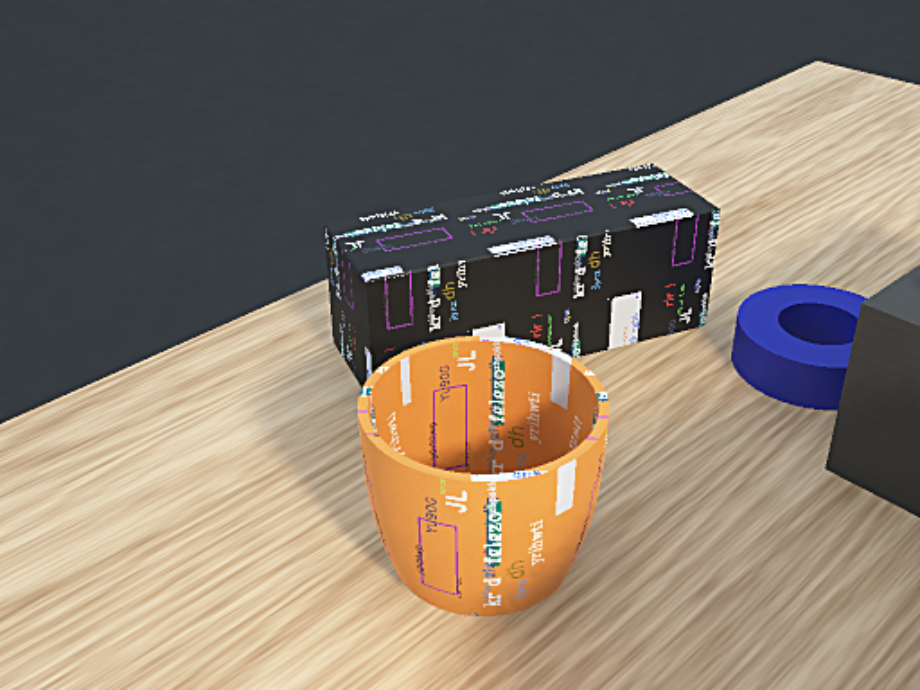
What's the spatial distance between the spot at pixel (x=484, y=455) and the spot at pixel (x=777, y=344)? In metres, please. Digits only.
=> 0.13
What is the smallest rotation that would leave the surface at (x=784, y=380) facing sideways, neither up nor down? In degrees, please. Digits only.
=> 0
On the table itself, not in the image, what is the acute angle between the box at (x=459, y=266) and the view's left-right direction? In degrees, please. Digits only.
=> 23
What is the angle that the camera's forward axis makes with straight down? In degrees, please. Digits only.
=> 58
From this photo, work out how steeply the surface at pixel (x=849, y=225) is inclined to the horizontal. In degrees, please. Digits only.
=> 0
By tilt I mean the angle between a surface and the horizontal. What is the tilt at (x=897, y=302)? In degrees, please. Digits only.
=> 0
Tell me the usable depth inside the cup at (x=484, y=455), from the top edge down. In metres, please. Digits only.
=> 0.05
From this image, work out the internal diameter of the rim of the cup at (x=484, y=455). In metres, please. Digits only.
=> 0.07
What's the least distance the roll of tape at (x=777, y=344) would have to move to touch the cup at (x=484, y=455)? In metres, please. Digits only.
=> 0.10
